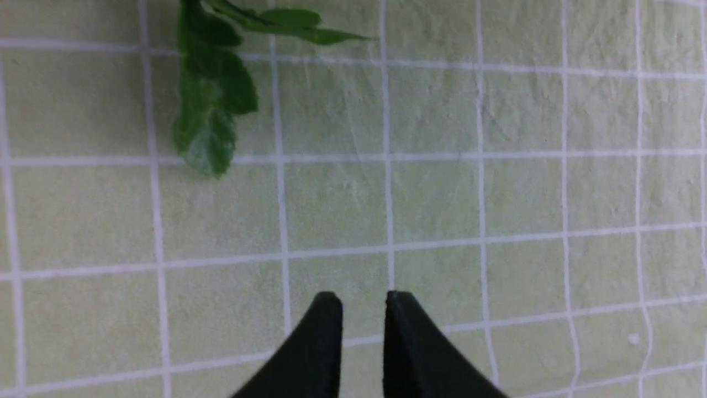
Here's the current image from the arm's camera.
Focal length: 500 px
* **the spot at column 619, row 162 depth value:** 10.4 in.
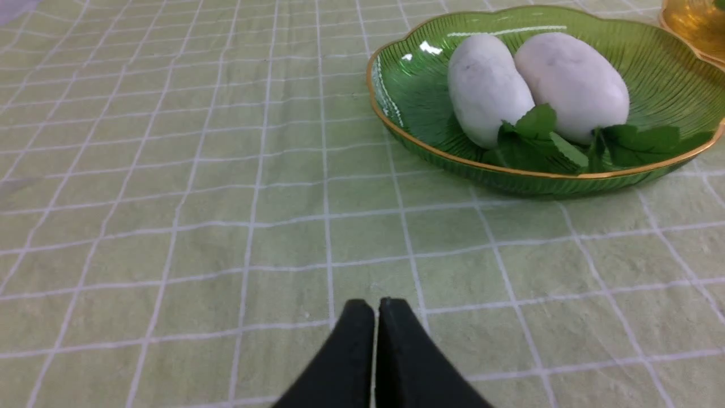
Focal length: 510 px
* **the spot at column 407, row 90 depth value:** 16.3 in.
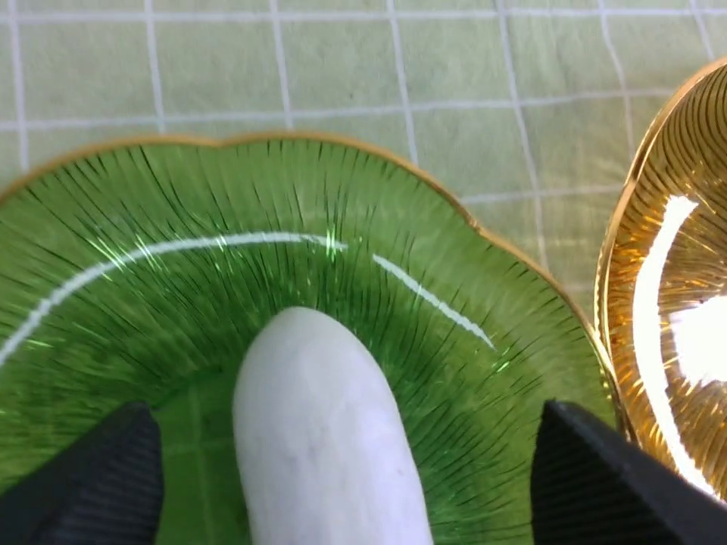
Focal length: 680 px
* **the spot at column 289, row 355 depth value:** 8.1 in.
